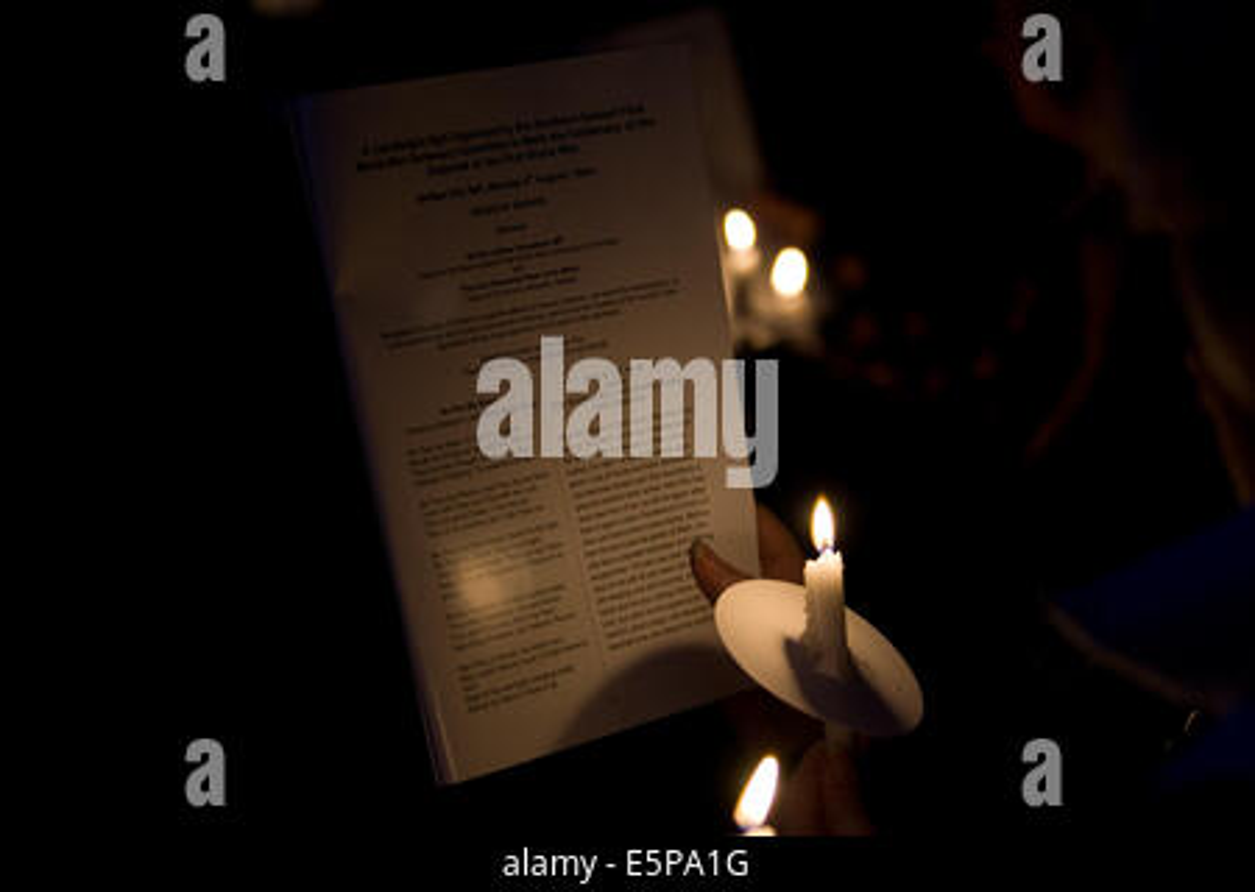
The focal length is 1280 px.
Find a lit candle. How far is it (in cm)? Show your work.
Position in the image: (826, 597)
Edge pixels: (821, 497), (829, 673)
Span in pixels = √((829 − 821)² + (673 − 497)²) = 176 px
True span ≈ 6.9 cm
Distance = focal length × true span / span in pixels = 1280 × 6.9 / 176 = 50.2 cm
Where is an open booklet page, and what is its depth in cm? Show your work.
Position in the image: (503, 282)
Edge pixels: (497, 71), (570, 740)
Span in pixels = √((570 − 497)² + (740 − 71)²) = 673 px
True span ≈ 28.6 cm
Distance = focal length × true span / span in pixels = 1280 × 28.6 / 673 = 54.4 cm
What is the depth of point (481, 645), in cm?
54.9
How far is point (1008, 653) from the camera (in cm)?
64.6
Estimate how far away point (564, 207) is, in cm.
54.0
